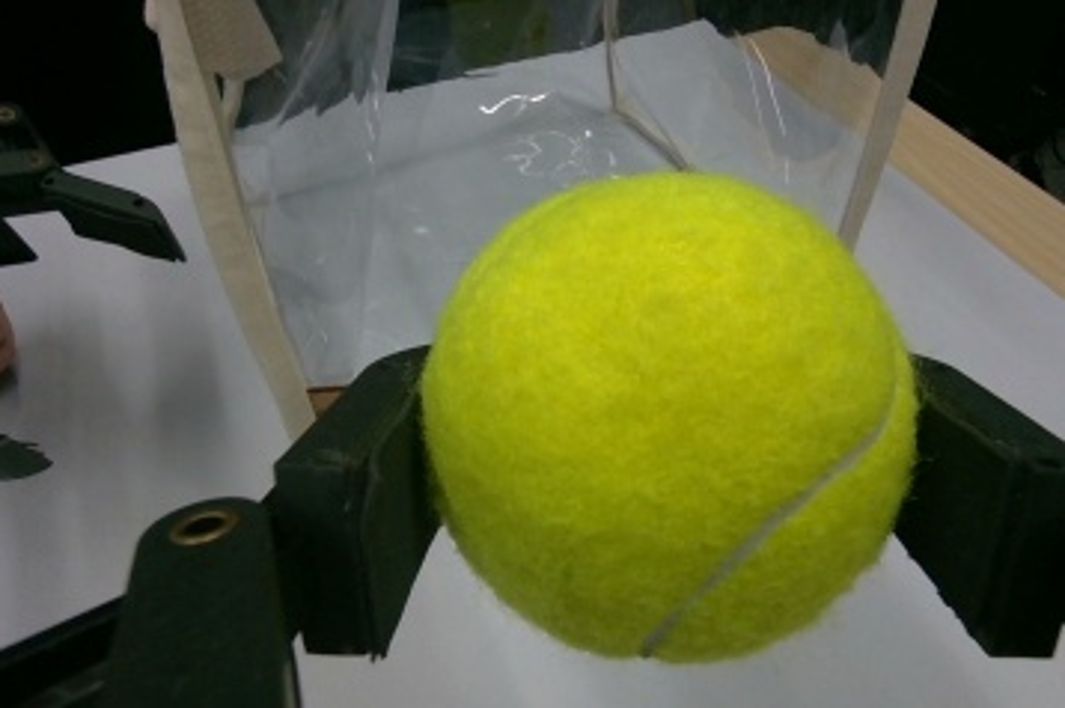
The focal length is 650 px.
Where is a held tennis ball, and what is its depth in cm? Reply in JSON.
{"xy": [670, 420], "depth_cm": 6.7}
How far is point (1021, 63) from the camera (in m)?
1.336
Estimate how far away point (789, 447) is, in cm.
6.8
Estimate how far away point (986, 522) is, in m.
0.073
